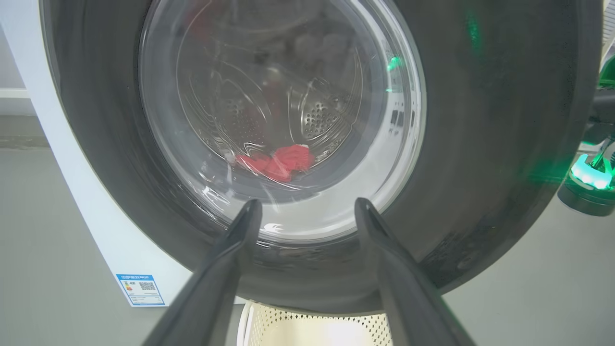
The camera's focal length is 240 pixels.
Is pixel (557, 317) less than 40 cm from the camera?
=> no
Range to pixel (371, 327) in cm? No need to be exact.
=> roughly 53 cm
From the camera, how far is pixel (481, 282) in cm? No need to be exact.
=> roughly 69 cm
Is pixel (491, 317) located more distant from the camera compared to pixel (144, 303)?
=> yes
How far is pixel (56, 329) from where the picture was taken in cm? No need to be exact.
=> roughly 47 cm
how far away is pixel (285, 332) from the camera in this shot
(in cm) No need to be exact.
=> roughly 53 cm
